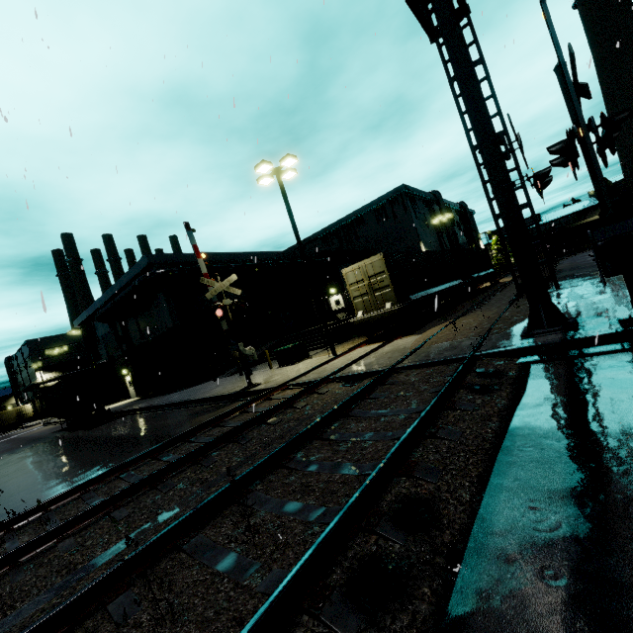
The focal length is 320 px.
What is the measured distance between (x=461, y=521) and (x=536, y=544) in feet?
1.92

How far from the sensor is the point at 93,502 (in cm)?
603

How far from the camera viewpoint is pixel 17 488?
9820 mm

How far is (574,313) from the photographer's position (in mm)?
8594

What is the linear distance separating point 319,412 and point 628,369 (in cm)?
562

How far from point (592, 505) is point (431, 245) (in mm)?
47768

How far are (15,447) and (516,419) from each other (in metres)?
32.2

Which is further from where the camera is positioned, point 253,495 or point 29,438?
point 29,438

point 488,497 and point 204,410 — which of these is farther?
point 204,410

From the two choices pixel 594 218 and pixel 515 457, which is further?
pixel 594 218

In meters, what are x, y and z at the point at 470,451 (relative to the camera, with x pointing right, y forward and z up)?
(1.88, 3.88, -1.65)

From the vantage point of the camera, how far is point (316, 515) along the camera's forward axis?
3475 millimetres

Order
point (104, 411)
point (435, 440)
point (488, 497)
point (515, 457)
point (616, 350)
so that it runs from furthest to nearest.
point (104, 411), point (616, 350), point (435, 440), point (515, 457), point (488, 497)

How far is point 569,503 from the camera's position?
2693mm

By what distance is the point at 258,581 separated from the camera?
9.16ft

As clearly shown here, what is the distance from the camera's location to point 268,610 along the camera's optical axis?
7.15 ft

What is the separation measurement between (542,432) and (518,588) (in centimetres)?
228

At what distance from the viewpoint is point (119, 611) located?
291 cm

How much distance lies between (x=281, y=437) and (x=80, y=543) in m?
3.51

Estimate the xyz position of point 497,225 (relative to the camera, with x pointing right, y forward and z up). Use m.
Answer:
(4.67, 8.20, 2.37)

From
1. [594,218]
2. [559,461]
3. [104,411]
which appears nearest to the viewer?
[559,461]

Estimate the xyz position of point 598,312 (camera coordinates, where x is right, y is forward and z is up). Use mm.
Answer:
(7005, 7852, 110)

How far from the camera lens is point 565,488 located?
2.88 meters
